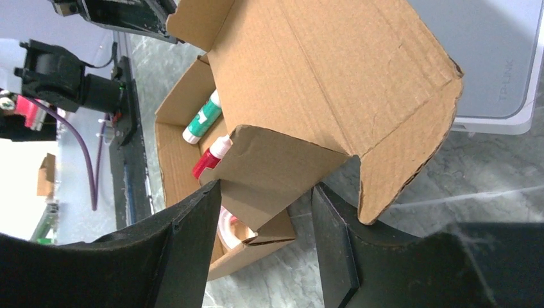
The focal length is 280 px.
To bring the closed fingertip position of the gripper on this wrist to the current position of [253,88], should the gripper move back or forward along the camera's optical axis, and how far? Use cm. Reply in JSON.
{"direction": "forward", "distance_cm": 5.0}

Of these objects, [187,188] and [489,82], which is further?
[187,188]

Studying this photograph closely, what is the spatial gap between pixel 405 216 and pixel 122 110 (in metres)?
0.503

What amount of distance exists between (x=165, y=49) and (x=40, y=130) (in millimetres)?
1284

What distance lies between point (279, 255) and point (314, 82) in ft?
0.460

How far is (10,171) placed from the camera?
2.375 m

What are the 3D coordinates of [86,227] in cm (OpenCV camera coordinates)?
(-39.8, 15.6, 57.5)

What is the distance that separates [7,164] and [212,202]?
127.13 inches

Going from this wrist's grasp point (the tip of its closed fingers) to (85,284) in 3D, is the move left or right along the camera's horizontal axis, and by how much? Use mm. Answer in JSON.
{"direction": "left", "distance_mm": 28}

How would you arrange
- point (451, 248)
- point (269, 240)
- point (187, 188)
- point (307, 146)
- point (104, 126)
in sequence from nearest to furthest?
point (451, 248), point (307, 146), point (269, 240), point (187, 188), point (104, 126)

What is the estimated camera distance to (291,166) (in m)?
0.134

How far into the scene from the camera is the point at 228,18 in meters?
0.225

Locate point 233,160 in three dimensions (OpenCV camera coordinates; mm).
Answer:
(-21, 4, 132)

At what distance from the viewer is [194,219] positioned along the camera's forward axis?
10.3 centimetres

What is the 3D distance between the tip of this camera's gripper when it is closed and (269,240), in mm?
62

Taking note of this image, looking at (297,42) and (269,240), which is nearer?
(297,42)

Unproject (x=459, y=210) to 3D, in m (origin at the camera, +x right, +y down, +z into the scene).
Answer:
(0.098, 0.031, 0.148)

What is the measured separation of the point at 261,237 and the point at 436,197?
10.9 centimetres

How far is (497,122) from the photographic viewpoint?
0.413 feet

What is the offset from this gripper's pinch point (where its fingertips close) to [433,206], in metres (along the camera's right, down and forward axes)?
(0.095, 0.012, 0.007)

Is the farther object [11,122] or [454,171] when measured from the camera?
[11,122]

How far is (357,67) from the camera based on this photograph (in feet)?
0.465

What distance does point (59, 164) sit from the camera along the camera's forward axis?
86.1cm

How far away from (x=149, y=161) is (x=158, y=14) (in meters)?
0.256

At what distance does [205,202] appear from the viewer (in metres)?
0.119

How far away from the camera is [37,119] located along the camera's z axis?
1.250 metres

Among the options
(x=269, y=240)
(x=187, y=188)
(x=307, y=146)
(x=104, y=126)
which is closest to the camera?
(x=307, y=146)
